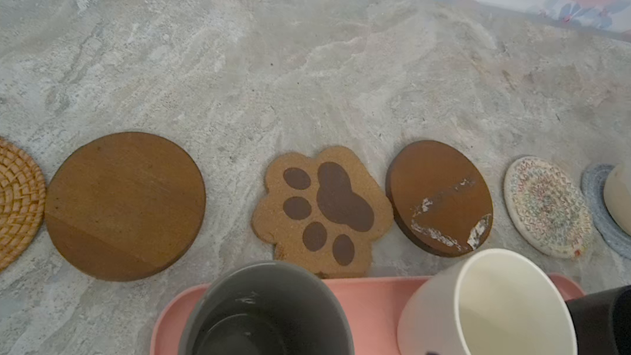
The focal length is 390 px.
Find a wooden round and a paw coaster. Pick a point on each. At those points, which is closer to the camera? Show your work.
Wooden round: at (127, 196), depth ≈ 29.1 cm
Paw coaster: at (322, 213), depth ≈ 33.1 cm
Compare the depths: 29.1 < 33.1
Answer: wooden round
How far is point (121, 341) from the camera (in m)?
0.258
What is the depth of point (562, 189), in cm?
41.3
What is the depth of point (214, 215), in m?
0.312
